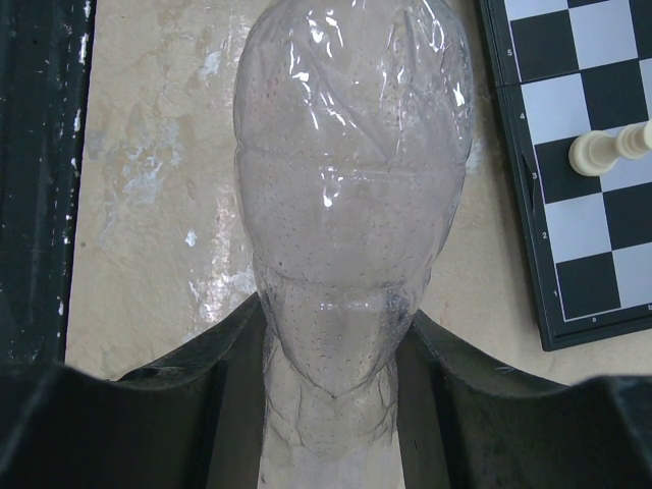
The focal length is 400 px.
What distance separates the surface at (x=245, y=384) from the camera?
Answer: 0.097 metres, roughly.
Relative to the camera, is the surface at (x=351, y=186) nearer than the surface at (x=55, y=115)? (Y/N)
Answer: Y
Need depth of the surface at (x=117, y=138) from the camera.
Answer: Somewhere near 0.243 metres.
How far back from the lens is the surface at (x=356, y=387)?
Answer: Roughly 0.093 metres.
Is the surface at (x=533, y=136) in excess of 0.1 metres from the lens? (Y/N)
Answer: Y
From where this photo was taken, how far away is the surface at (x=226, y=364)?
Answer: About 0.082 metres from the camera.
